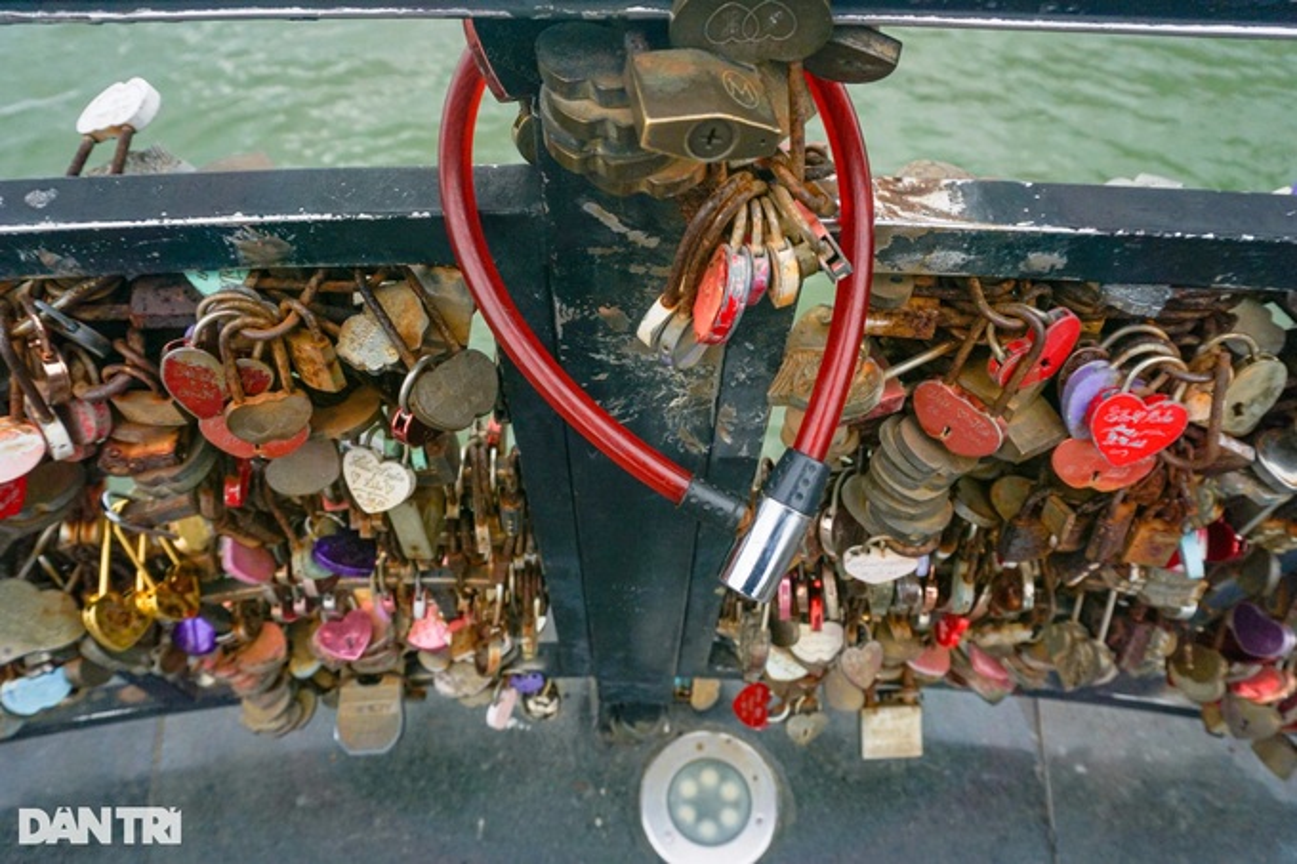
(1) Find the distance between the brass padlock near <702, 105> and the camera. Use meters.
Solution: I'd say 0.51 meters.
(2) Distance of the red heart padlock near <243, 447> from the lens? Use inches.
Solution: It's roughly 31 inches from the lens.
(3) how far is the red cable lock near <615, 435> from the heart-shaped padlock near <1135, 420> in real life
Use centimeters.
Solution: About 33 centimeters, straight-line.
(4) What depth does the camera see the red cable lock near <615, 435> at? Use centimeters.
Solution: Approximately 64 centimeters.
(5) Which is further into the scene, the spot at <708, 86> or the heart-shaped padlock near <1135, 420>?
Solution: Probably the heart-shaped padlock near <1135, 420>.
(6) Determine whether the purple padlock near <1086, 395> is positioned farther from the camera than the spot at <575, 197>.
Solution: Yes
